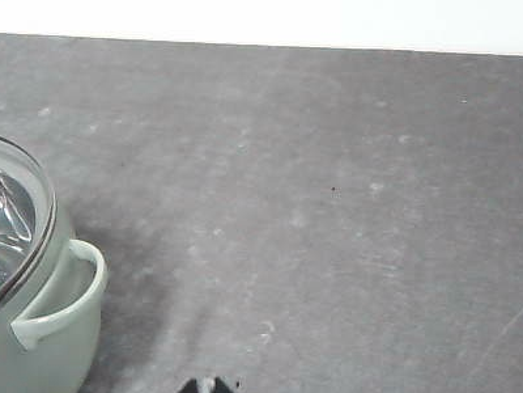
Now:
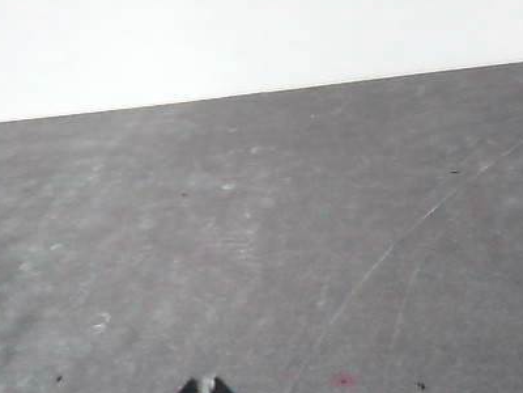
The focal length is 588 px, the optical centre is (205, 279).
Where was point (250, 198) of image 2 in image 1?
[398, 207]
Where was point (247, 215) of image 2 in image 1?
[395, 230]
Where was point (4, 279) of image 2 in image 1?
[177, 262]
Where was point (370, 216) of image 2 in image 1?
[513, 258]
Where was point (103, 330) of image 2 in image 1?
[269, 341]
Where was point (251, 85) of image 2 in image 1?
[401, 40]
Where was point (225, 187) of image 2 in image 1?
[374, 187]
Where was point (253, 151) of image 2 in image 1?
[401, 140]
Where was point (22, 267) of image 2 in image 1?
[191, 251]
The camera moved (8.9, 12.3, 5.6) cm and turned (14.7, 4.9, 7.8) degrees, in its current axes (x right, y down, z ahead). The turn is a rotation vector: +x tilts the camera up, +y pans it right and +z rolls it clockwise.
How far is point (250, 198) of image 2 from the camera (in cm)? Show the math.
Match in image 1: (398, 207)
Lens distortion: small
Without the rotation = (398, 207) rotated by (-14.7, -4.9, -7.8) degrees = (342, 337)
Shift in y = 337 - 198 = 139 px
Pixels from centre = 337 - 279 = 58 px
Depth = (focal length * move down - pixels from centre * move ahead) / shift = (588 * 12.3 - 58 * 5.6) / 139 = (7232.4 - 324.8) / 139 = 6907.6 / 139 = 49.7 cm
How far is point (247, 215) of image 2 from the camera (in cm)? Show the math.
Match in image 1: (395, 230)
Lens distortion: small
Without the rotation = (395, 230) rotated by (-14.7, -4.9, -7.8) degrees = (344, 359)
Shift in y = 359 - 215 = 144 px
Pixels from centre = 359 - 279 = 80 px
Depth = (focal length * move down - pixels from centre * move ahead) / shift = (588 * 12.3 - 80 * 5.6) / 144 = (7232.4 - 448) / 144 = 6784.4 / 144 = 47.1 cm
